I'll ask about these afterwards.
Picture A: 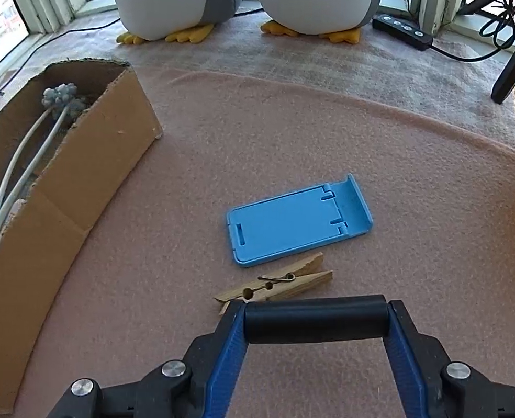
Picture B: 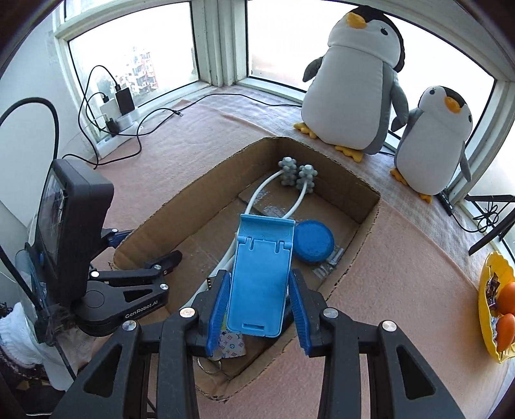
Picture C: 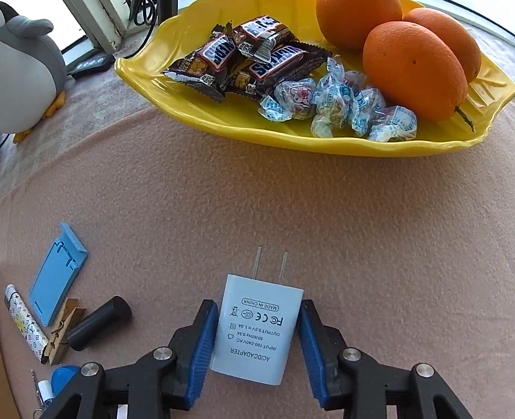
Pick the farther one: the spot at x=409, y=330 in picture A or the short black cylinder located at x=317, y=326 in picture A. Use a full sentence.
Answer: Between the spot at x=409, y=330 in picture A and the short black cylinder located at x=317, y=326 in picture A, the greater distance from the camera belongs to the short black cylinder located at x=317, y=326 in picture A.
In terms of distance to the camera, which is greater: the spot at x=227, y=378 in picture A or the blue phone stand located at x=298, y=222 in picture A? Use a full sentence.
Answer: From the camera's viewpoint, the farther of the spot at x=227, y=378 in picture A and the blue phone stand located at x=298, y=222 in picture A is the blue phone stand located at x=298, y=222 in picture A.
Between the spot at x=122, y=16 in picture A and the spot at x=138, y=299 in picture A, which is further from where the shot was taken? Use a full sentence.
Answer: Of the spot at x=138, y=299 in picture A and the spot at x=122, y=16 in picture A, the more distant from the viewpoint is the spot at x=122, y=16 in picture A.
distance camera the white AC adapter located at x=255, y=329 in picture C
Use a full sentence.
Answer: The white AC adapter located at x=255, y=329 in picture C lies at roughly 99 millimetres from the camera.
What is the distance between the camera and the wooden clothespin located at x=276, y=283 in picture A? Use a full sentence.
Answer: From where the picture was taken, the wooden clothespin located at x=276, y=283 in picture A is about 154 millimetres away.
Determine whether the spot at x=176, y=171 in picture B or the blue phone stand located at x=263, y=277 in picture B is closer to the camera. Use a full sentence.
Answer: Between the spot at x=176, y=171 in picture B and the blue phone stand located at x=263, y=277 in picture B, the one more in the foreground is the blue phone stand located at x=263, y=277 in picture B.
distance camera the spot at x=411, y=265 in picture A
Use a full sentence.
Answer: The camera is separated from the spot at x=411, y=265 in picture A by 155 millimetres.
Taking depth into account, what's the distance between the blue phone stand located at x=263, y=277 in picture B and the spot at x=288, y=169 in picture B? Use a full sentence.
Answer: From the blue phone stand located at x=263, y=277 in picture B to the spot at x=288, y=169 in picture B it is 162 millimetres.
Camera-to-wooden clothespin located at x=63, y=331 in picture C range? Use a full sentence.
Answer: The camera is separated from the wooden clothespin located at x=63, y=331 in picture C by 114 millimetres.
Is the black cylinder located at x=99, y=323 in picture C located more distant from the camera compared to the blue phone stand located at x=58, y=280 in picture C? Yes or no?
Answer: no
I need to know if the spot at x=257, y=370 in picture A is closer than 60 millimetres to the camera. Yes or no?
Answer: no
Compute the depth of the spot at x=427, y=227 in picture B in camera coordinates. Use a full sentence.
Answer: The spot at x=427, y=227 in picture B has a depth from the camera of 248 millimetres.
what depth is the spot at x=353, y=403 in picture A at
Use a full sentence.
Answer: The z-distance from the camera to the spot at x=353, y=403 in picture A is 126 millimetres.
